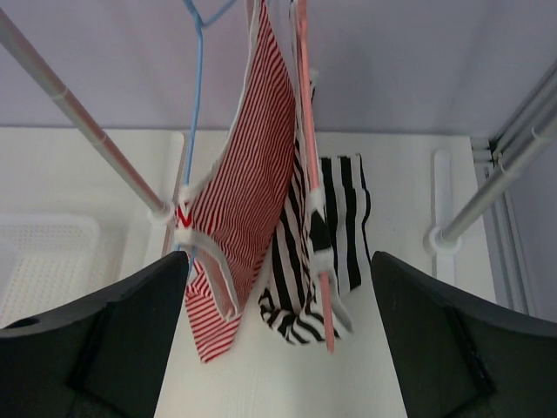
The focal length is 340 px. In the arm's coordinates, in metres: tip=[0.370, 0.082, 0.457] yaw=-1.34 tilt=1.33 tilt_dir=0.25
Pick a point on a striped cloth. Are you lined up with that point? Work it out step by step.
Striped cloth: at (227, 213)
Spot straight below the gripper: (302, 335)
Gap right in the image ≈ -0.071 m
Gap up in the image ≈ 0.109 m
Image right, in the arm's axes = (cos(yaw), sin(yaw)) = (cos(-1.34), sin(-1.34)) = (0.229, -0.973)
Image up, in the arm's axes = (-sin(yaw), cos(yaw)) = (0.973, 0.229)
Move = gap right × image right + gap up × image up = -0.071 × (0.229, -0.973) + 0.109 × (0.973, 0.229) = (0.090, 0.094) m
Goal = tip + move = (0.370, 0.082) + (0.090, 0.094) = (0.460, 0.176) m
Distance to move = √(0.090² + 0.094²) = 0.130 m
Lined up (within 0.02 m)? 0.130 ≥ 0.02, so no
